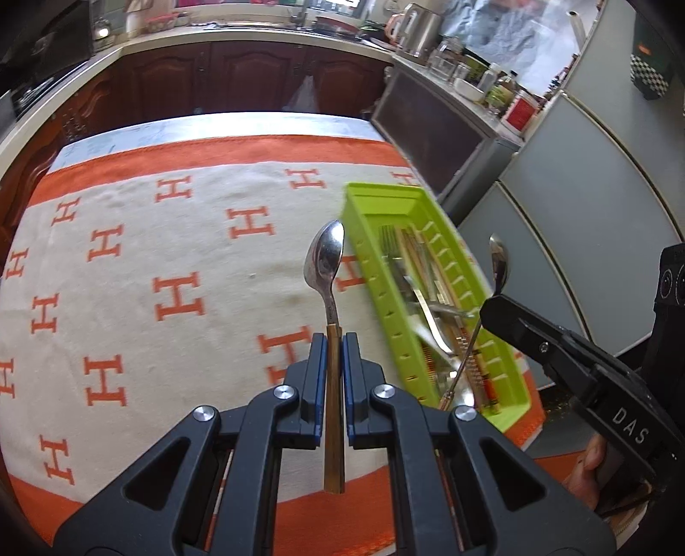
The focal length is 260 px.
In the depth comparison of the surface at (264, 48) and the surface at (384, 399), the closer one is the surface at (384, 399).
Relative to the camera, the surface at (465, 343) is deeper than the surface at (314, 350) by 15 cm.
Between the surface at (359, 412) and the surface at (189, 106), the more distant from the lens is the surface at (189, 106).
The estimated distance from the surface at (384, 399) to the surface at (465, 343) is 22 cm.
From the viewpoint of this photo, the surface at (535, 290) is 52 cm away.
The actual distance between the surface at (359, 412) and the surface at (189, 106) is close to 111 cm.
